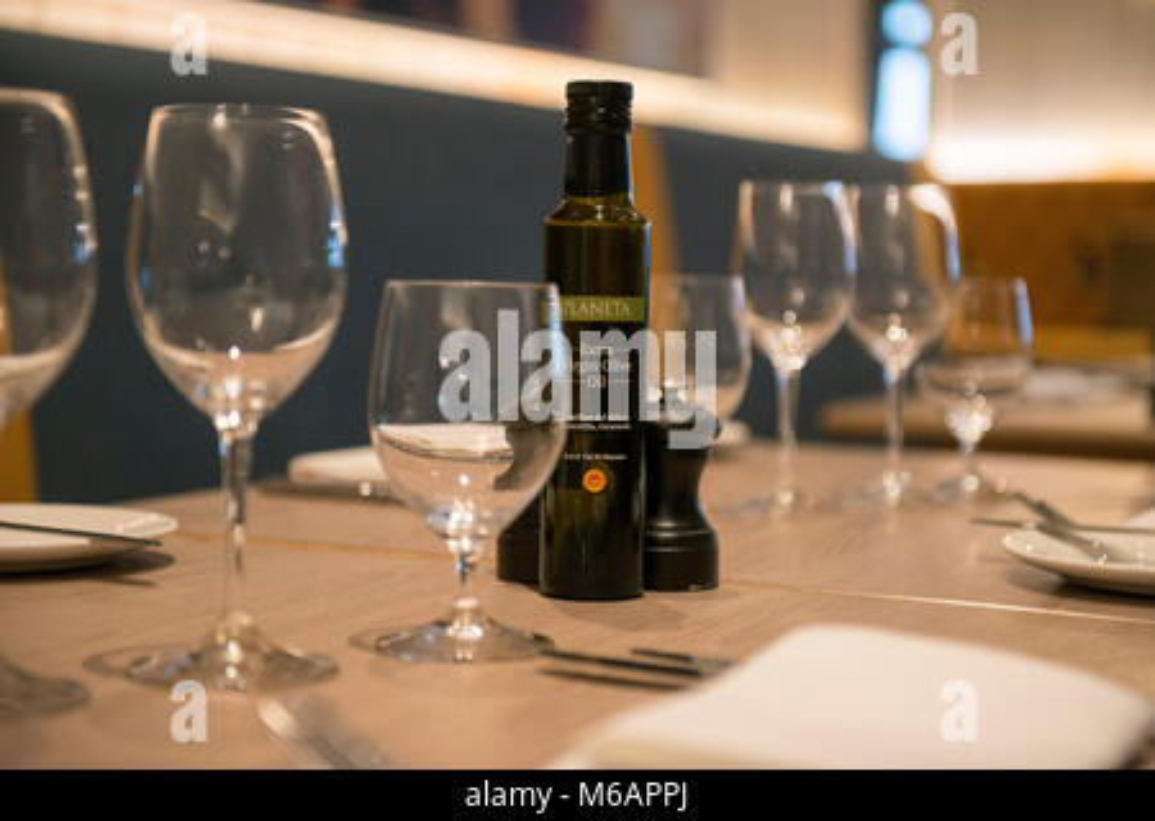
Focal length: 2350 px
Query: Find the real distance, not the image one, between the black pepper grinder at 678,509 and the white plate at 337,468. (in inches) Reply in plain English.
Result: roughly 14.2 inches
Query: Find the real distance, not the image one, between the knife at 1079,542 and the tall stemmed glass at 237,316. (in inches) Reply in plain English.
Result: roughly 19.4 inches
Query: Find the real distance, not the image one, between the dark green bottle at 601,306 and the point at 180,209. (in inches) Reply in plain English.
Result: roughly 9.1 inches
